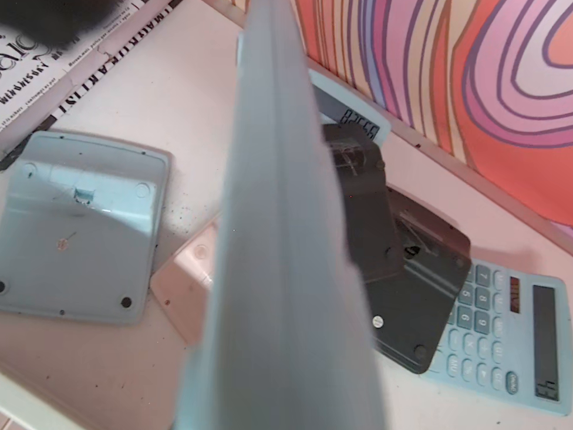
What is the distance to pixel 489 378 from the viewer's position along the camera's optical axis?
1.234 feet

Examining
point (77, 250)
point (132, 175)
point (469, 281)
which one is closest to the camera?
point (77, 250)

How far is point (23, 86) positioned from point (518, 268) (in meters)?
0.510

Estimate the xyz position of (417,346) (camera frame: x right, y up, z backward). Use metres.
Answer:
(0.114, -0.107, -0.359)

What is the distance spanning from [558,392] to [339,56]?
0.377 metres

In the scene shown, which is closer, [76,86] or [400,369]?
[76,86]

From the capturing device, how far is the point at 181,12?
0.413 m

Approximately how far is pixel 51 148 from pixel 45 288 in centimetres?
10.9

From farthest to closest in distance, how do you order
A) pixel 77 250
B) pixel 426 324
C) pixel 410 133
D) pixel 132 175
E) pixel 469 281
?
pixel 410 133, pixel 469 281, pixel 426 324, pixel 132 175, pixel 77 250

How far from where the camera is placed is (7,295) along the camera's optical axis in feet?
0.963

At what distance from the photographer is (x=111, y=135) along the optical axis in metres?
0.355

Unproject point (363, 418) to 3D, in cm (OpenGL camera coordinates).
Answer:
(1.1, -2.8, -6.1)

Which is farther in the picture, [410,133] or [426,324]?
[410,133]

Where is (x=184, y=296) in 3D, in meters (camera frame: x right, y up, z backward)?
(-0.086, -0.062, -0.326)

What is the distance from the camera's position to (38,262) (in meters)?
0.298

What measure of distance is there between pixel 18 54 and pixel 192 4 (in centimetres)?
18.6

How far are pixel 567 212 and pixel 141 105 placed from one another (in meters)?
0.497

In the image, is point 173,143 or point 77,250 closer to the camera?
point 77,250

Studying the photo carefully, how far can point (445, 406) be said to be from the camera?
14.94 inches

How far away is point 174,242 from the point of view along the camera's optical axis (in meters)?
0.344

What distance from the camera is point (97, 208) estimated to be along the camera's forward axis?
0.313 metres

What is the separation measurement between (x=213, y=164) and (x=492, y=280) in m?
0.297

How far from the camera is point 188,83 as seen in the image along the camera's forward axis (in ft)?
1.286
